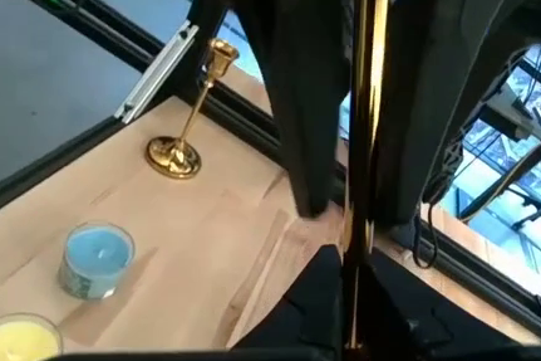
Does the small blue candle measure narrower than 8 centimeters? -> yes
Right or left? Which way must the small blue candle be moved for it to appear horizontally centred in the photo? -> right
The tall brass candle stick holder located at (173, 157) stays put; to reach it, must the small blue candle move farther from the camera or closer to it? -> farther
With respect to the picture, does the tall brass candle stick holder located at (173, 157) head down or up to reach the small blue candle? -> down
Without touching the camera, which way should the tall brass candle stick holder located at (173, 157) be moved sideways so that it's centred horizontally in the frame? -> right
